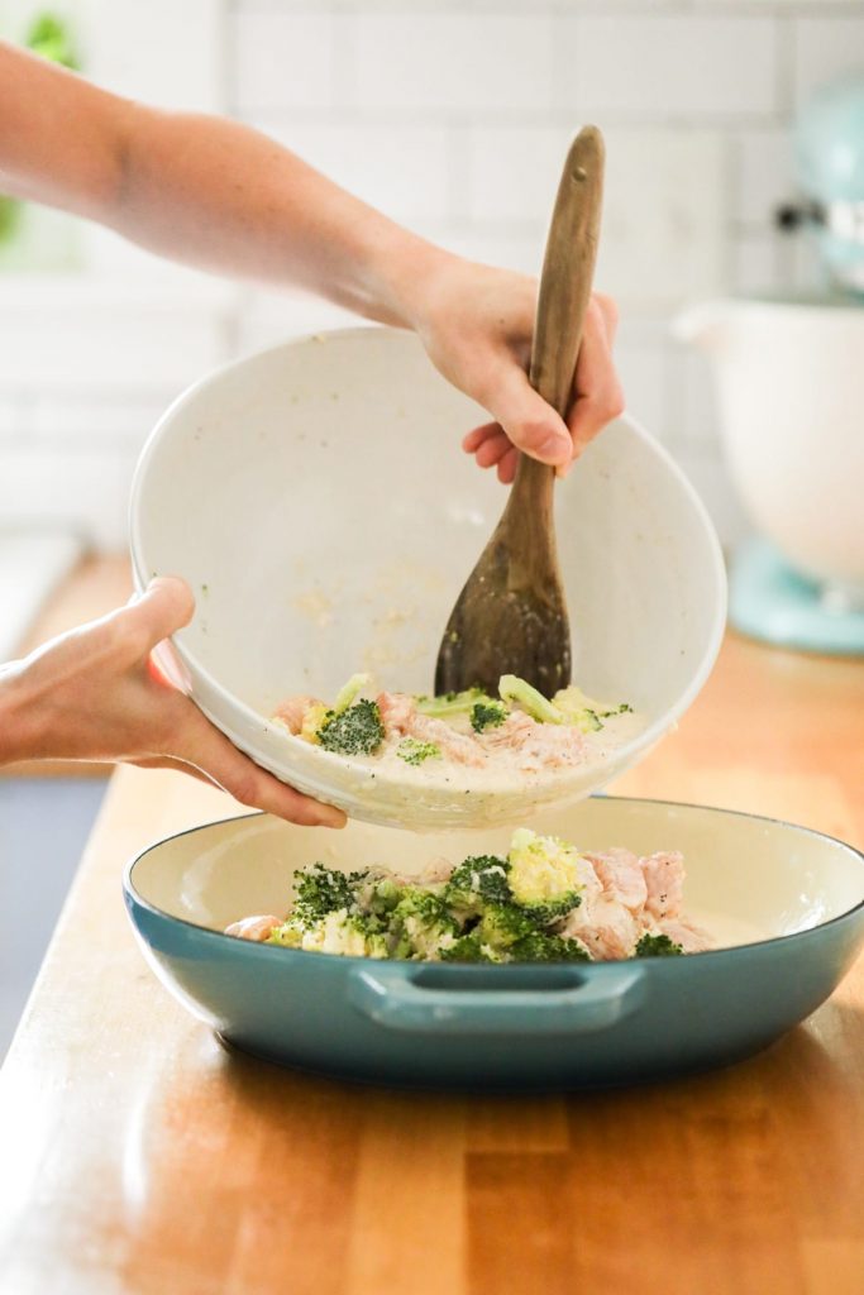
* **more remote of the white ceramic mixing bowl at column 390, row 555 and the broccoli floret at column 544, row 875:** The white ceramic mixing bowl.
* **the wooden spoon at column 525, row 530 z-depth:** 1.28 m.
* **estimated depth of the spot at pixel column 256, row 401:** 1.34 m.
